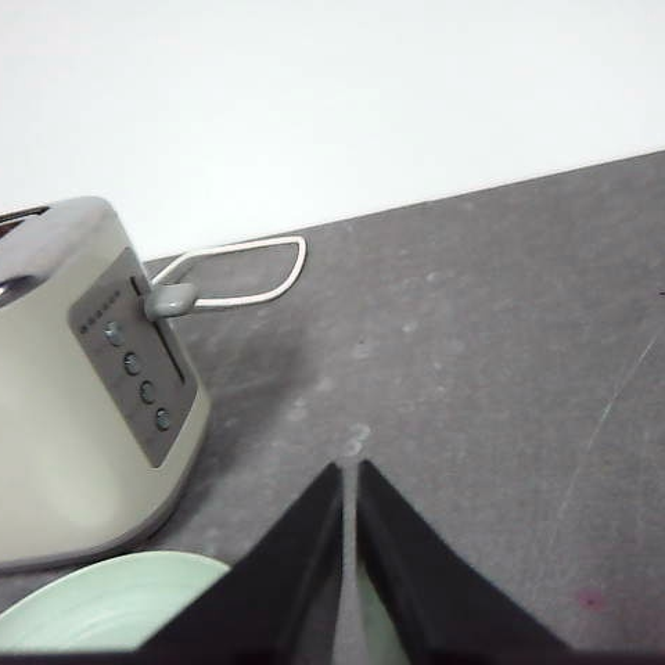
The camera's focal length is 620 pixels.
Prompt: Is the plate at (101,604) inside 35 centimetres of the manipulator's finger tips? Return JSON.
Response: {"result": true}

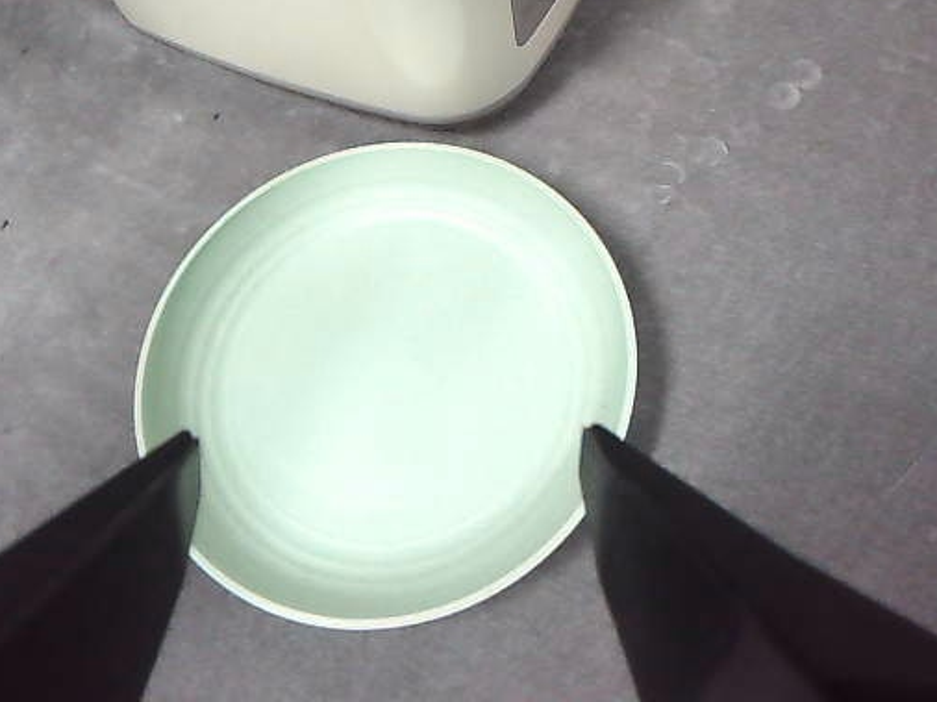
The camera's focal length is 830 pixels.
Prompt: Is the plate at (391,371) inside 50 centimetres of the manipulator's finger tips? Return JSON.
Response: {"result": true}

